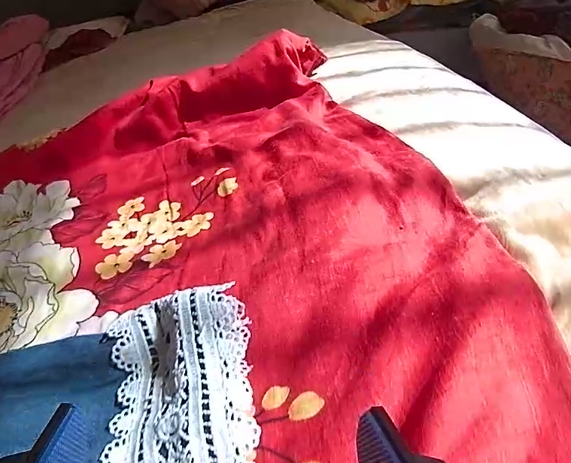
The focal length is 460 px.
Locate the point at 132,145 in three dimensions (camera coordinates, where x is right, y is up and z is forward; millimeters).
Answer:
(-164, 98, 482)

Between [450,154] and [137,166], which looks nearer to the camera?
[450,154]

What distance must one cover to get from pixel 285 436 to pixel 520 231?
0.190 metres

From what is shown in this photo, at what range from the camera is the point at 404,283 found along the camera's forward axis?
9.28 inches

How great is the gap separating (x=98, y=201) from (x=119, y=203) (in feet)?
0.090

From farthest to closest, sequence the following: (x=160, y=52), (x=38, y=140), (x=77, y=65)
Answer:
1. (x=77, y=65)
2. (x=160, y=52)
3. (x=38, y=140)

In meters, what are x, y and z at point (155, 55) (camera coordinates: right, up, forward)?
(-0.302, 0.441, 1.045)

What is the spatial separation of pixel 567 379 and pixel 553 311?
4.7cm

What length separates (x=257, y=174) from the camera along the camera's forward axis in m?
0.354

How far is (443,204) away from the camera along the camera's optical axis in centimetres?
29.2

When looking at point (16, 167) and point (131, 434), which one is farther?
point (16, 167)

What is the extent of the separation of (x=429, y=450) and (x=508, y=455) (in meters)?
0.038

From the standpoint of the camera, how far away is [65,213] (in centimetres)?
38.7

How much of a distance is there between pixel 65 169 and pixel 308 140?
0.275m

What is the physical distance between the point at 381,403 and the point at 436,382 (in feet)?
0.079

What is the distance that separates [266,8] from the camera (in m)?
1.250

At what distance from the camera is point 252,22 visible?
3.558 feet

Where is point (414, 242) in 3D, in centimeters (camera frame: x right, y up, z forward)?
(7.5, -0.5, 26.3)

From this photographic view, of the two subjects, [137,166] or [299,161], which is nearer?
[299,161]

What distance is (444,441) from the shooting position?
147 millimetres

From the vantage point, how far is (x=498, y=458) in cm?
14.6

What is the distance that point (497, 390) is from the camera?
0.169m

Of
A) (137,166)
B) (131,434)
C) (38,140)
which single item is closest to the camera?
(131,434)
